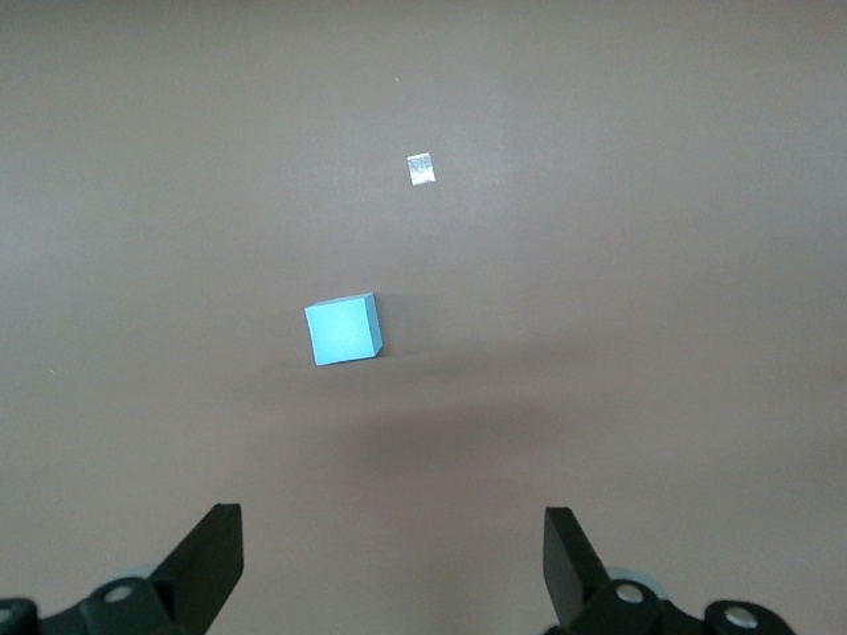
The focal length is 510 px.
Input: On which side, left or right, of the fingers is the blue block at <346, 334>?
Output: left
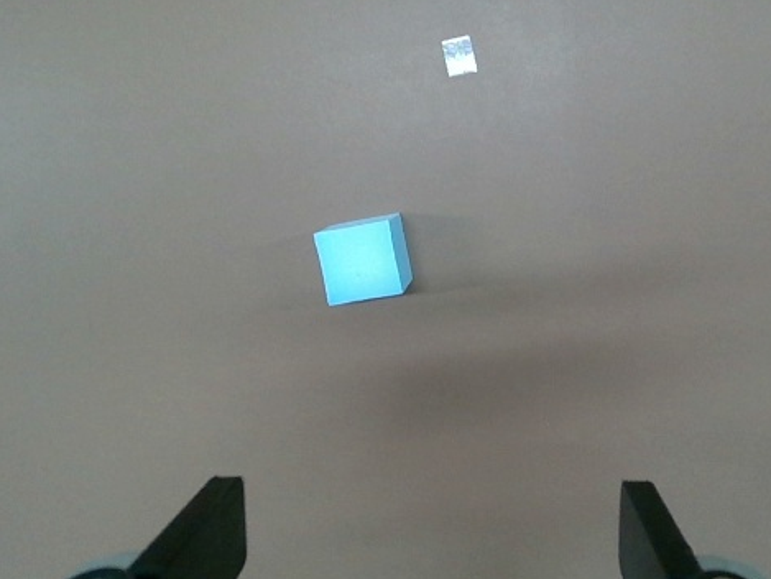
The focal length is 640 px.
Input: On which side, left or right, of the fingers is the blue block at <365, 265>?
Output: left
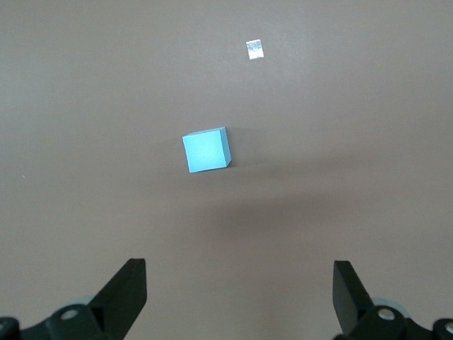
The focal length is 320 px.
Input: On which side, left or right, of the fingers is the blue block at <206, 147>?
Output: left
